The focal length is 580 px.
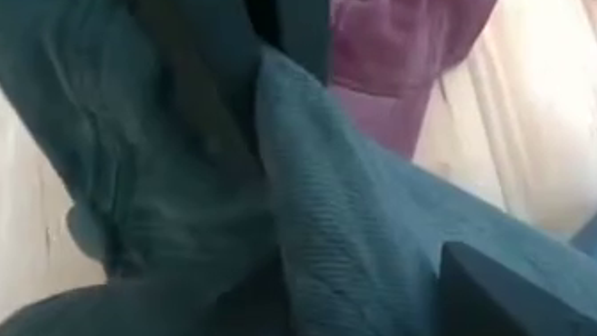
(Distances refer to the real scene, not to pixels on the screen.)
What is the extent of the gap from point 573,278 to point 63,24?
0.376ft

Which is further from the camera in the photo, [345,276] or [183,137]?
[183,137]

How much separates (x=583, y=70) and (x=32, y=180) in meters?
0.329

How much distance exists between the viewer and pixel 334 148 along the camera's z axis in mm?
96

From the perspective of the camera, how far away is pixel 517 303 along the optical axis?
78mm

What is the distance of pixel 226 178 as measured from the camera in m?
0.120

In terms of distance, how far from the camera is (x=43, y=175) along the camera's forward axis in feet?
0.850

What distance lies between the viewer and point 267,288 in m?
0.083

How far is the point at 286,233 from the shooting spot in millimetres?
91

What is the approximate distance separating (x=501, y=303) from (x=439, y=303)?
0.81 inches

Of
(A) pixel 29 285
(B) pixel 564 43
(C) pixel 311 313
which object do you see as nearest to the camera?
(C) pixel 311 313

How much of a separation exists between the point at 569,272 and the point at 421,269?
3.7 centimetres

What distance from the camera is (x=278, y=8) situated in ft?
0.317

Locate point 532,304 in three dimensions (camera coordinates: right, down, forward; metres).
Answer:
(0.032, 0.019, 0.077)

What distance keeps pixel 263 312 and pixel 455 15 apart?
0.252m

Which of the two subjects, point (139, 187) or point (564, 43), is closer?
point (139, 187)

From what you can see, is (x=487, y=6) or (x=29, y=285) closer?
(x=29, y=285)

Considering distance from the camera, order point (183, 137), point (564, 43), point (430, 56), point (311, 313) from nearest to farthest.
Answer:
point (311, 313) < point (183, 137) < point (430, 56) < point (564, 43)

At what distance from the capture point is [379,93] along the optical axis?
0.276 metres

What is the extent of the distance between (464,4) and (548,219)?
130mm

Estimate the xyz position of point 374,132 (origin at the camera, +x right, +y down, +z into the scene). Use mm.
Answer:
(36, -17, 271)

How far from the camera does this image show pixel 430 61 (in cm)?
29.4

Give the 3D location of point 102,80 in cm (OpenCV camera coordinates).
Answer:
(-4.0, -1.8, 12.0)
